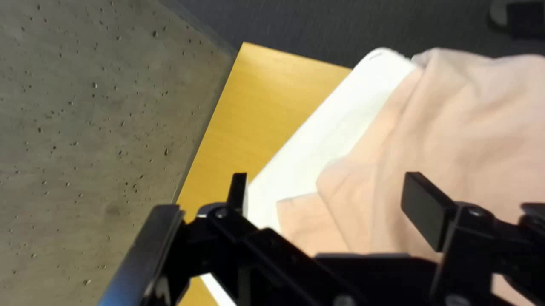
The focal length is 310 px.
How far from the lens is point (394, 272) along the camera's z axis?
0.293 feet

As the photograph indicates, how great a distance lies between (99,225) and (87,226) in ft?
0.058

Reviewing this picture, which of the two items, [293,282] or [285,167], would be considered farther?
[285,167]

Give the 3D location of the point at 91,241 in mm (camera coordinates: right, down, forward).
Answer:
(-239, 117, 414)

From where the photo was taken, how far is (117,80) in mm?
365

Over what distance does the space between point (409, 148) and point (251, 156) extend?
0.967 ft

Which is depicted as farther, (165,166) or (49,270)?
(165,166)

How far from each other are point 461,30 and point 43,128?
124.6cm

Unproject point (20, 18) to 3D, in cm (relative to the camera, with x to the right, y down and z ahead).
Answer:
(-21.8, -11.7, 27.1)

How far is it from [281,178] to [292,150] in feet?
0.090

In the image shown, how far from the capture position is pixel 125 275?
85 mm

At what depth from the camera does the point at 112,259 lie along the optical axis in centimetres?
45.5

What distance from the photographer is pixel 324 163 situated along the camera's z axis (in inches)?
10.45

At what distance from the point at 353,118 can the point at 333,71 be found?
20.7 cm

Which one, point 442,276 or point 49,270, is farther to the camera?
point 49,270

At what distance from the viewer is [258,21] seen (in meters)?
1.468

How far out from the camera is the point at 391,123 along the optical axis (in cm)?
23.5

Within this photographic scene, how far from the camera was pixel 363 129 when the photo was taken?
25.5cm

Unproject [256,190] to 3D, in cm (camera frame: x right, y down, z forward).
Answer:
(-1.4, 3.5, 29.1)

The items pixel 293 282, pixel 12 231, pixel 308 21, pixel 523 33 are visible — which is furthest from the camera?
pixel 308 21

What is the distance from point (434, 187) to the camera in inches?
5.35

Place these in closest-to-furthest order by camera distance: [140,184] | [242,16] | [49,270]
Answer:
[49,270], [140,184], [242,16]

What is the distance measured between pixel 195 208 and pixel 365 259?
17.53 inches
